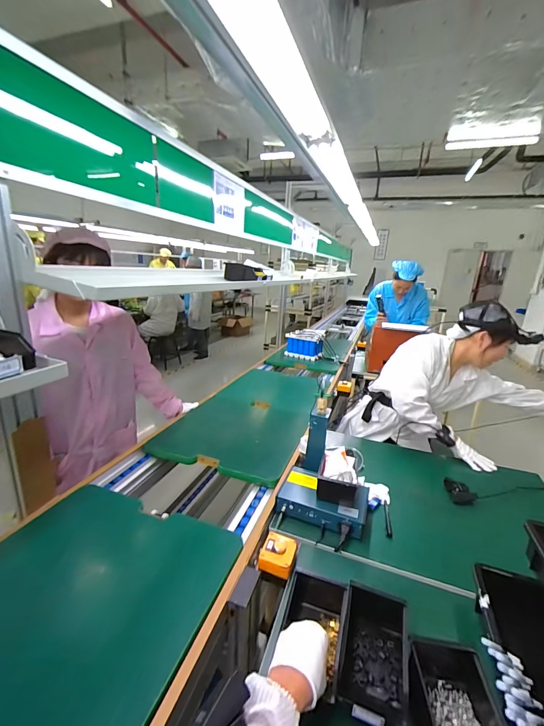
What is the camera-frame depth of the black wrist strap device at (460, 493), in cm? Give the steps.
Edge pixels: (444, 477), (472, 504)
Actual size parallel to the image plane ~ 11.7 cm
Size in the image = sqrt((472 - 444)**2 + (504 - 477)**2) = 39 px
Focal length ~ 320 px
Distance from the camera = focal length * actual size / size in the image = 320 * 11.7 / 39 = 96.0 cm
